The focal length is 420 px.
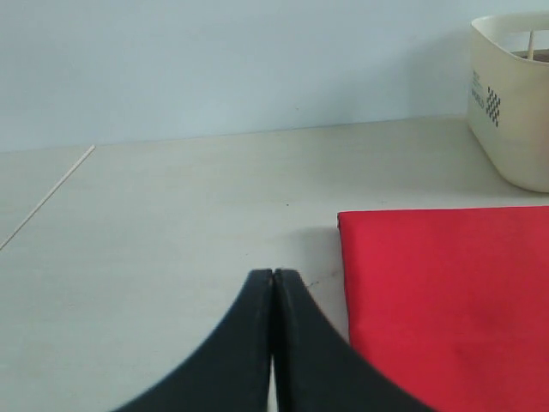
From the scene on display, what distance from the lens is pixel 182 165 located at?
0.625 meters

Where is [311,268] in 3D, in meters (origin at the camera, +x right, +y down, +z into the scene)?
(0.037, 0.078, 0.403)

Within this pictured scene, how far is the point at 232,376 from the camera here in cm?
6.7

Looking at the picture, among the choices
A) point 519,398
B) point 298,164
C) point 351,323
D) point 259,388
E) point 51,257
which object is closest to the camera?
point 259,388

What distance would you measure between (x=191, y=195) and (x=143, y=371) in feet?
0.838

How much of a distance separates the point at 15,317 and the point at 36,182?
0.955 feet

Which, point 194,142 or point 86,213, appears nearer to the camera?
point 86,213

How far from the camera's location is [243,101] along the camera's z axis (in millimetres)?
665

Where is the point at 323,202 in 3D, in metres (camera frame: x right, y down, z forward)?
(0.060, 0.019, 0.496)

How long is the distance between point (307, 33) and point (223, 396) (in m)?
0.597

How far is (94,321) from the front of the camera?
1.248ft

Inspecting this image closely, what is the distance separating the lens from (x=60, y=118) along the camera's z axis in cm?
70.1

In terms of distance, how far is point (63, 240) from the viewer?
1.622 feet

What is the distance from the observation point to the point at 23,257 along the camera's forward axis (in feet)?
1.557

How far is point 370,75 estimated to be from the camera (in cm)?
63.0

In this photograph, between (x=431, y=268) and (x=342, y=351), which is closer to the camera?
(x=342, y=351)

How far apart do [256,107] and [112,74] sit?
0.225 meters

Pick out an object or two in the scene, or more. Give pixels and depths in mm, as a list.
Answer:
- cream bin (515, 103): 436 mm
